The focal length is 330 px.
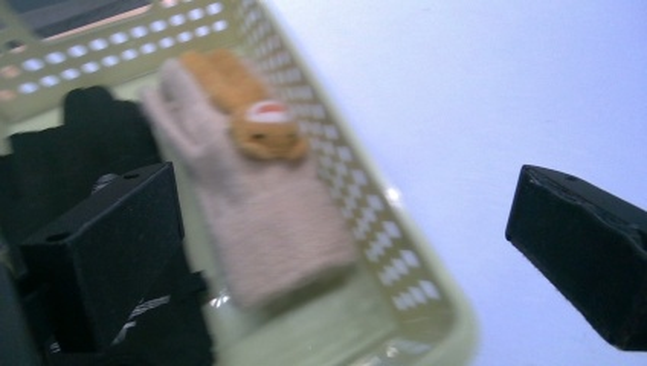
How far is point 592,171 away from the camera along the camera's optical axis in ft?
0.815

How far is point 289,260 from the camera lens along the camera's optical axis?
6.75 inches

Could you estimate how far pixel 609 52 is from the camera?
30.4 cm

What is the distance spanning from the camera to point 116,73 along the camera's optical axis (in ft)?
0.864

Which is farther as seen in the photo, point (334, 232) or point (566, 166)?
point (566, 166)

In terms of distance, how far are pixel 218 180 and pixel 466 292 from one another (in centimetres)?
16.6

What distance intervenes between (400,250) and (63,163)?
206mm

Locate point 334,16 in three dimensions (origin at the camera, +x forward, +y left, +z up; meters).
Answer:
(0.315, -0.011, 0.160)

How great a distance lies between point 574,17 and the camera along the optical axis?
0.324m

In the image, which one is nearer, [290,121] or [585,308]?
[585,308]

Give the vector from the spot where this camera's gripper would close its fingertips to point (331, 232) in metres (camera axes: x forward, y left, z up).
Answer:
(0.073, 0.000, -0.031)

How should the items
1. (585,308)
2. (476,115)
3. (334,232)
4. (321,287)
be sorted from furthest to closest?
(476,115) > (321,287) > (334,232) > (585,308)

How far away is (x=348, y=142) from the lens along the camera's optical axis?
167mm

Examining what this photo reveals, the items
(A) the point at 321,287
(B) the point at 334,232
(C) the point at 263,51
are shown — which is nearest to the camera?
(B) the point at 334,232

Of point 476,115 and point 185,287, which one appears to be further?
point 476,115

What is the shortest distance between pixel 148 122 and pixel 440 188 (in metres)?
0.215

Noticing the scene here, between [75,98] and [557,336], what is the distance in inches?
13.84

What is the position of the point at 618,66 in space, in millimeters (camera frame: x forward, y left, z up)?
(296, -266, 105)

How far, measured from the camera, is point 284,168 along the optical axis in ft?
0.628

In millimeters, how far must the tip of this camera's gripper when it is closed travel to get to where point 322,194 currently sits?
83

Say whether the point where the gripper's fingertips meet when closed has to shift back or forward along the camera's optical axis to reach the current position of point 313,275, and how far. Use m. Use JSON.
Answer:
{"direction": "forward", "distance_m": 0.066}

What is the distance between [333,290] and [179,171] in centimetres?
13.3

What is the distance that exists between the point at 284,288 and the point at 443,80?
0.220 metres

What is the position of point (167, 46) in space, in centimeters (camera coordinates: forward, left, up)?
(26.8, 12.7, 11.1)

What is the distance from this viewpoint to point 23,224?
188 millimetres

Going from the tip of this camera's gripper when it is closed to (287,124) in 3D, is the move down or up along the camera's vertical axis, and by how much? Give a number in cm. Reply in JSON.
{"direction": "up", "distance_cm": 2.9}

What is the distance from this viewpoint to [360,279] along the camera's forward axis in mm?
205
